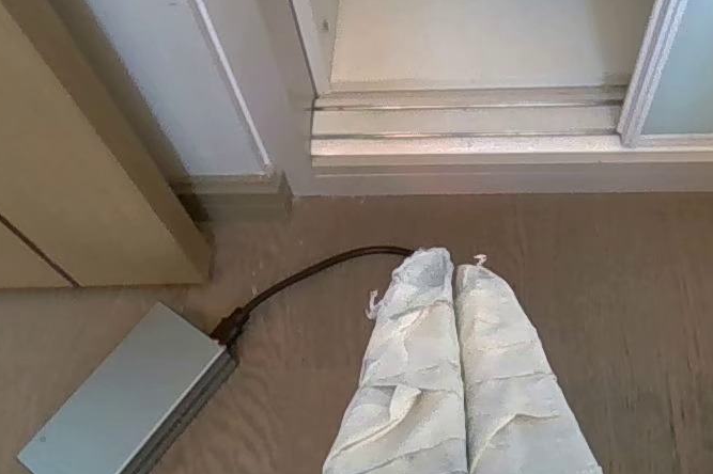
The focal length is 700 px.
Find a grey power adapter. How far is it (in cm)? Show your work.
Pixel: (115, 426)
Edge pixels: (89, 377), (168, 447)
Span in pixels = sqrt((168 - 89)^2 + (447 - 377)^2) = 106 px
Actual span ≈ 10.7 cm
Distance = focal length * actual span / span in pixels = 700 * 10.7 / 106 = 70.7 cm
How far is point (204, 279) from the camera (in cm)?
78.7
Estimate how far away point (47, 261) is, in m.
0.736
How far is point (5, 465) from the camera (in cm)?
74.1
